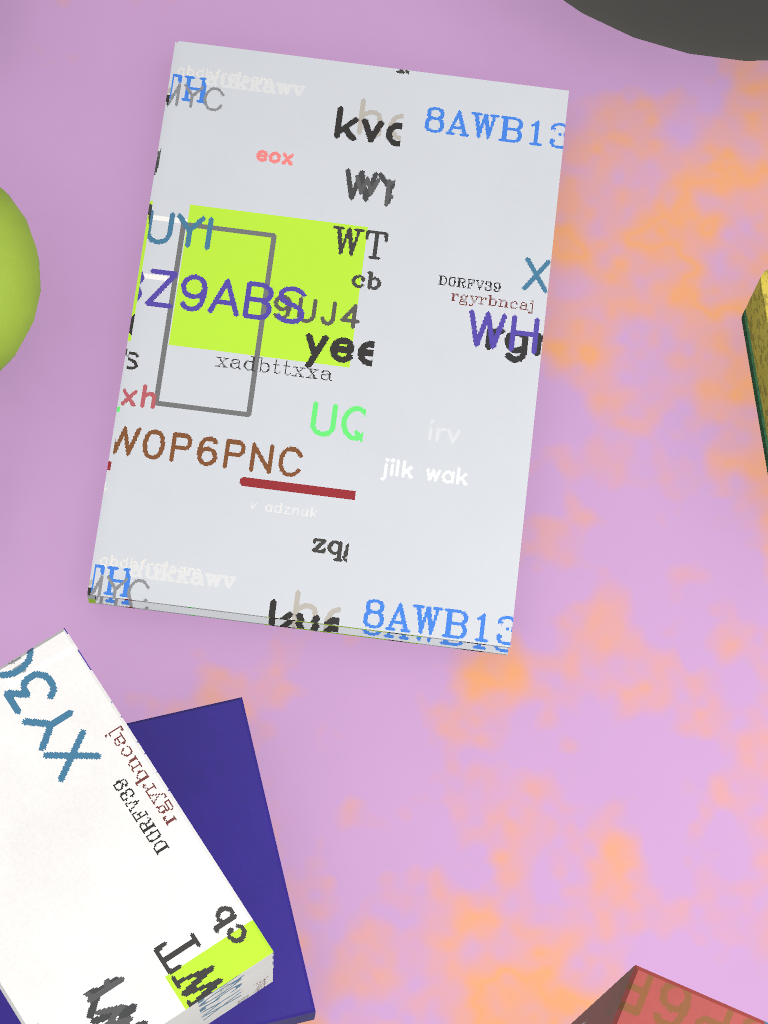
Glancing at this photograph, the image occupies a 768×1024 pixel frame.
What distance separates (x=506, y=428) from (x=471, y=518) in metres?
0.029

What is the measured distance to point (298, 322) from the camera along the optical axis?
28.61 inches

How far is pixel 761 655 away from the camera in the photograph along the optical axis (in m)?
0.713

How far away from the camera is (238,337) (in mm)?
725

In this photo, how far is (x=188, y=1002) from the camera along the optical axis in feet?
1.963

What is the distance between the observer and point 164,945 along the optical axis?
602 millimetres

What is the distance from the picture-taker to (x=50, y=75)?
75.7 cm

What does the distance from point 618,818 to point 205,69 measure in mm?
252

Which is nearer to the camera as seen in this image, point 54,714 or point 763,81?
point 54,714

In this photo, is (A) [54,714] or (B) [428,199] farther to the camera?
(B) [428,199]

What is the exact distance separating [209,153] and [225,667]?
0.153 meters

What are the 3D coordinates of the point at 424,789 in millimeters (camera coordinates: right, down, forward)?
(11, 77, 697)

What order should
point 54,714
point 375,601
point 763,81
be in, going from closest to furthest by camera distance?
point 54,714
point 375,601
point 763,81

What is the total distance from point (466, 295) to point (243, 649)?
0.122 m

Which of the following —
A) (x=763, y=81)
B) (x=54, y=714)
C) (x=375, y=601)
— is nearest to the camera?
(x=54, y=714)

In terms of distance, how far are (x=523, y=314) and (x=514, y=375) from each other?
0.019 meters

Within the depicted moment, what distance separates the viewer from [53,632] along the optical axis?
2.314ft

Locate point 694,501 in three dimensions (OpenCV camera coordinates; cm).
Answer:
(8.9, -0.3, 72.6)

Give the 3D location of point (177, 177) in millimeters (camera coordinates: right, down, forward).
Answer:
(-60, -98, 739)

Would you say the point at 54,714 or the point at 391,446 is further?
the point at 391,446

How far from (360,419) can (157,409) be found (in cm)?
5.8

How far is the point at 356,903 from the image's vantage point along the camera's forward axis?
0.687 metres

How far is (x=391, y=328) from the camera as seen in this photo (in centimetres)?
72.8
